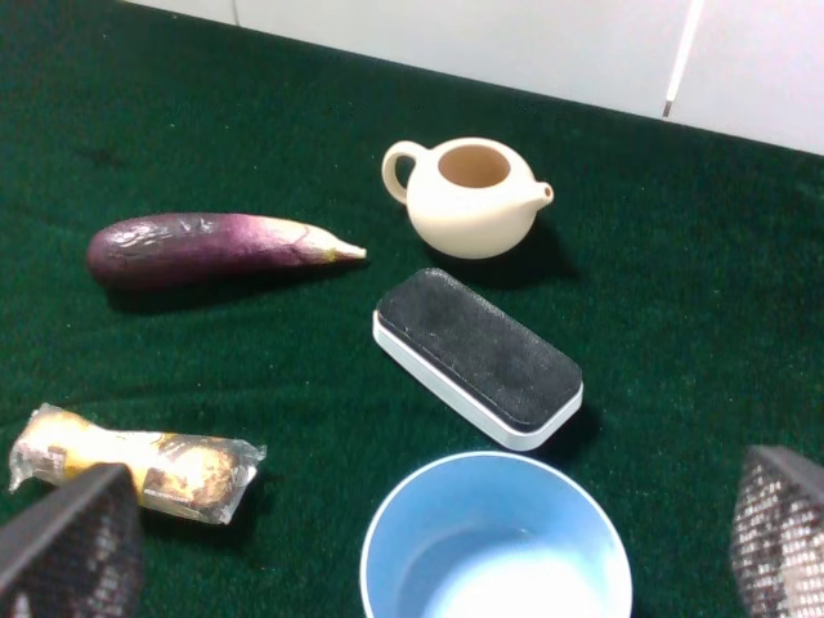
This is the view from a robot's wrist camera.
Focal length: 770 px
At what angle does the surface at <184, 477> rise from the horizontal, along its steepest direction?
~13°.
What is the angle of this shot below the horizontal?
~47°.
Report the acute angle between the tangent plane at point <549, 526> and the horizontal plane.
~80°.
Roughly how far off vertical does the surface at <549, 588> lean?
~85°.
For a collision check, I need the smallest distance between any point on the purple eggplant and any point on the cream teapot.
~34 millimeters.
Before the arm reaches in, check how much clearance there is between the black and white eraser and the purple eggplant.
~57 millimeters.
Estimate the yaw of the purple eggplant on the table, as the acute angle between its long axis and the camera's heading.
~77°.
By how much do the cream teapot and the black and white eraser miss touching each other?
~30 millimeters.
